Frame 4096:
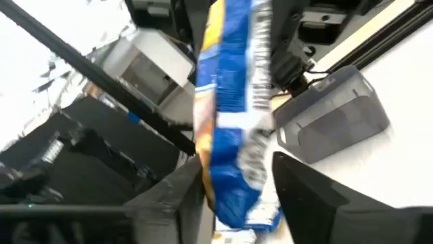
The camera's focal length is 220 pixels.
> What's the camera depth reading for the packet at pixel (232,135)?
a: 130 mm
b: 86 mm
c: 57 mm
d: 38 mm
b
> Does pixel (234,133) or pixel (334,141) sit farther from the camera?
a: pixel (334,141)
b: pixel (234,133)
a
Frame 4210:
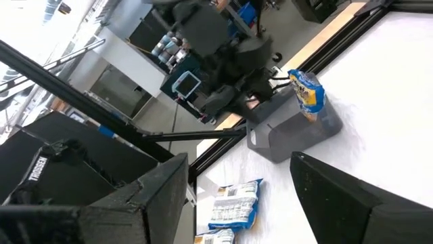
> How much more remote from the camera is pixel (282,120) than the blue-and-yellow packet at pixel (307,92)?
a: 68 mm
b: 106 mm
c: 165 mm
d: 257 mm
c
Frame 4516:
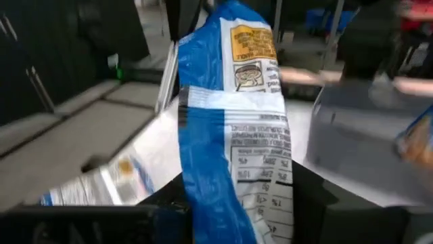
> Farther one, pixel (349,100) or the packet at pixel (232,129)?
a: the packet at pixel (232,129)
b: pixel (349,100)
b
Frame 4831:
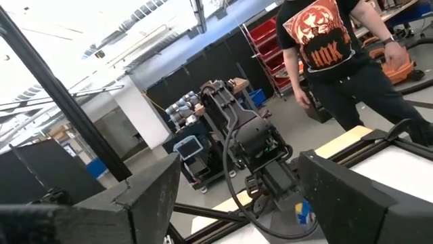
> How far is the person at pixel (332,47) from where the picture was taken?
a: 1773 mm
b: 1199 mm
b
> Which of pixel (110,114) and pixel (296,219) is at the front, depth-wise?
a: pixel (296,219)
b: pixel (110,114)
a
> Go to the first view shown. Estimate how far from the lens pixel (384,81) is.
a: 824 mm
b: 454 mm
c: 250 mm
b
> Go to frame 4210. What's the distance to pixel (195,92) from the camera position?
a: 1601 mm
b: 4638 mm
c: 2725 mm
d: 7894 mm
c
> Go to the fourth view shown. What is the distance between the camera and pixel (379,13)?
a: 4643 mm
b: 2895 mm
b
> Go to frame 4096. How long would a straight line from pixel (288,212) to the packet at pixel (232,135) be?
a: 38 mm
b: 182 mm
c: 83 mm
a
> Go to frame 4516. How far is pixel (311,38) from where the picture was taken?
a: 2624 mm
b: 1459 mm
a
